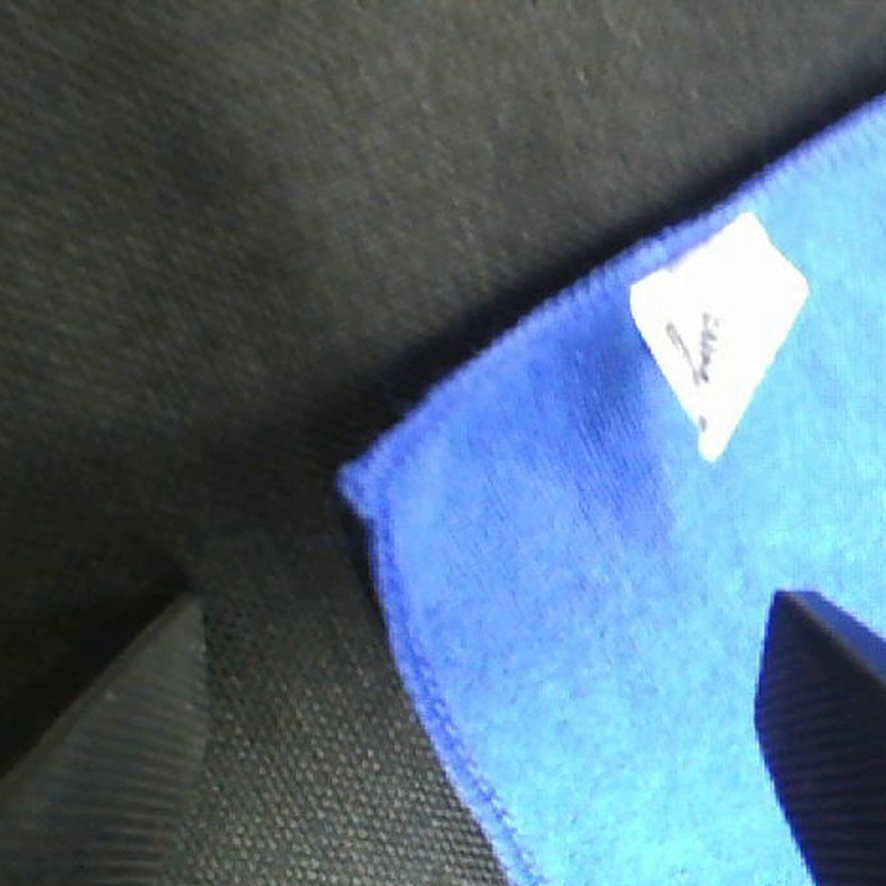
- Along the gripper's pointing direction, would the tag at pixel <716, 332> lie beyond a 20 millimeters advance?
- Yes.
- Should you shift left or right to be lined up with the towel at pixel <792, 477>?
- Right.
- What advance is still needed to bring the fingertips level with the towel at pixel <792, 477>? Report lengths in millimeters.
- 43 millimeters.
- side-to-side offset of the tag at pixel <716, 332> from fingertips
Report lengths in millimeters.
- Right: 37 millimeters.
